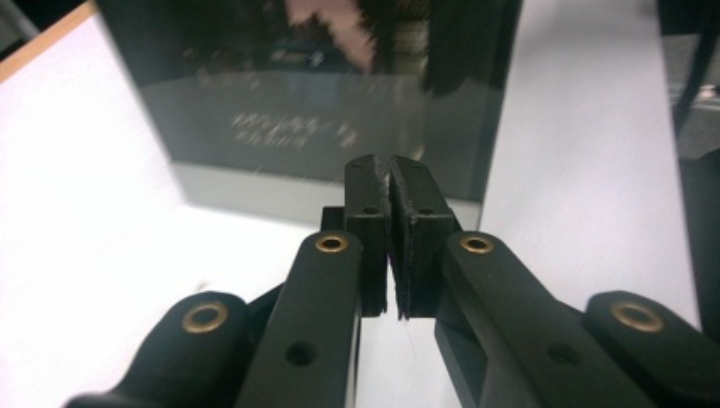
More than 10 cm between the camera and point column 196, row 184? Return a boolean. true
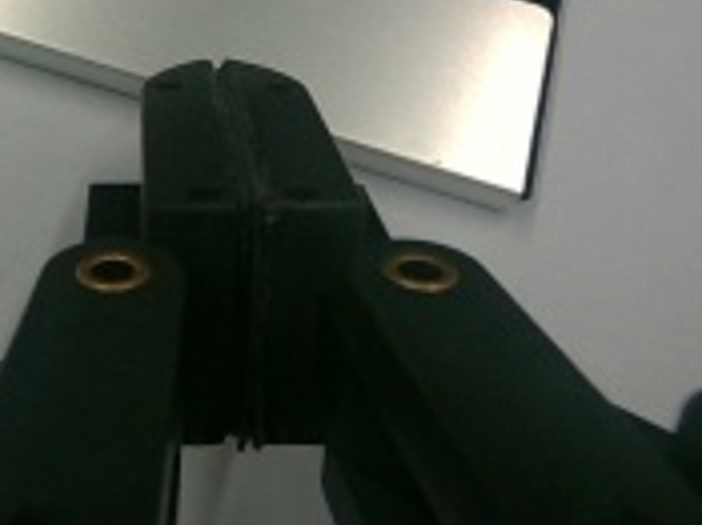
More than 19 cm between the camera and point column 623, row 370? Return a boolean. false
